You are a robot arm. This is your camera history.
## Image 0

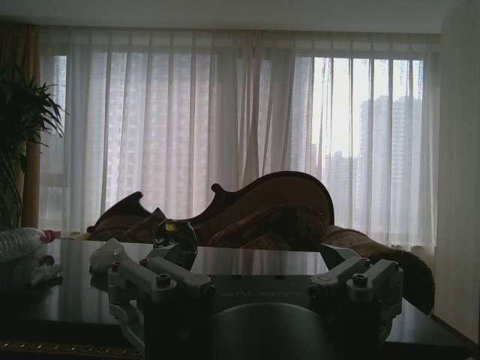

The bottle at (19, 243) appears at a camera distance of 0.60 meters.
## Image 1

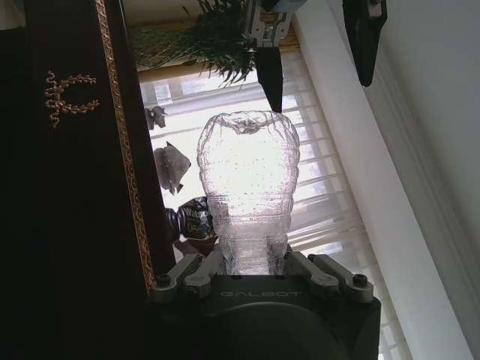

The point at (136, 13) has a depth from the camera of 2.86 meters.
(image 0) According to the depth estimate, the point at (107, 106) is 2.66 meters from the camera.
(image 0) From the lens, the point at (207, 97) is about 2.64 meters away.
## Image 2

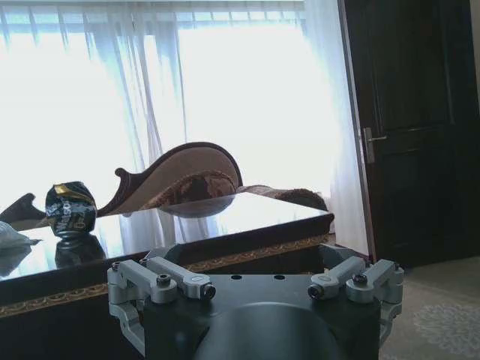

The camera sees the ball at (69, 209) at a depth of 0.51 meters.
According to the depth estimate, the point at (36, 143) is 2.28 meters from the camera.
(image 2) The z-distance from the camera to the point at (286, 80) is 2.84 meters.
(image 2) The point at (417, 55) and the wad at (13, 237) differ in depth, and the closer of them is the wad at (13, 237).
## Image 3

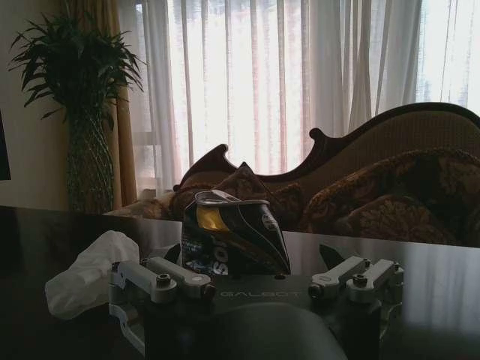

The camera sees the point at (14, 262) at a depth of 0.33 meters.
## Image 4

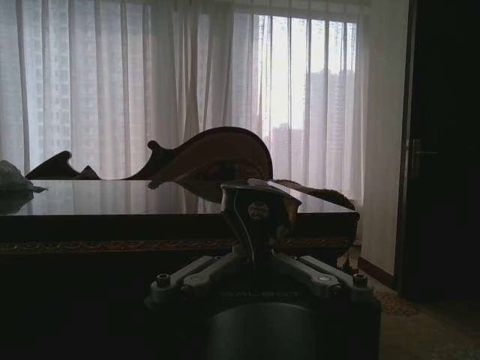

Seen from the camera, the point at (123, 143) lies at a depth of 2.47 meters.
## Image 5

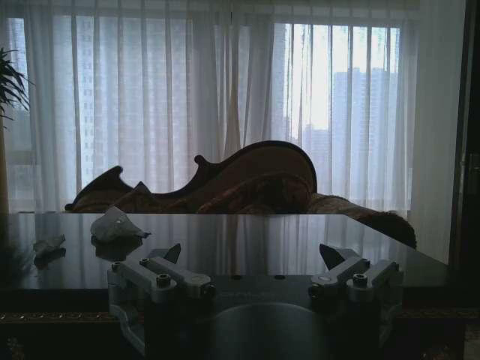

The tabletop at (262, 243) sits 0.51 meters from the camera.
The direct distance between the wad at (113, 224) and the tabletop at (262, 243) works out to 0.26 meters.
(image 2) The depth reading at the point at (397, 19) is 1.87 meters.
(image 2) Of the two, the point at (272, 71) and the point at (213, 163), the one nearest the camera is the point at (213, 163).
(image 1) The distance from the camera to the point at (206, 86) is 3.07 meters.
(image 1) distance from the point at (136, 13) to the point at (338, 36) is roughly 1.93 meters
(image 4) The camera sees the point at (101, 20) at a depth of 2.37 meters.
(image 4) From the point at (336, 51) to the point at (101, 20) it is 2.05 meters.
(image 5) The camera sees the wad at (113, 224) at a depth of 0.51 meters.
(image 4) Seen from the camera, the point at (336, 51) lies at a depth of 2.69 meters.
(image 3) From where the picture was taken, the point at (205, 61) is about 2.35 meters away.
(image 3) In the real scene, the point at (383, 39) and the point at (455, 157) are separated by 1.15 meters, point to point.
